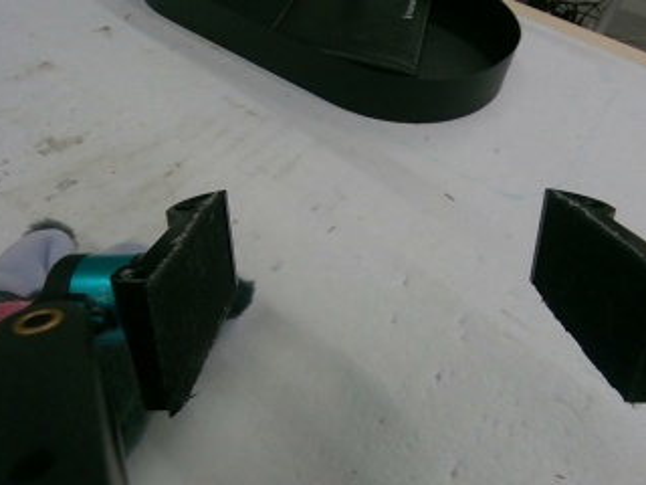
[request] Tell me how far it is between the doll at 7,277 and the spot at pixel 368,292.
A) 11.2 inches B) 23.5 inches C) 5.3 inches D) 49.7 inches
[reply] C
[request] Of the doll at 7,277 and the spot at pixel 616,281, which is a longer way from the camera?
A) the doll at 7,277 B) the spot at pixel 616,281
[reply] A
[request] How far is it from the spot at pixel 277,47 over to the spot at pixel 507,415?
A) 35.8 inches B) 9.0 inches C) 17.9 inches D) 4.5 inches
[reply] B
[request] Say which is nearer to the lens: the spot at pixel 507,415 or the spot at pixel 67,294.
A) the spot at pixel 67,294 B) the spot at pixel 507,415
[reply] A
[request] Less than 5 inches between the lens and the spot at pixel 277,47?
A) No B) Yes
[reply] A
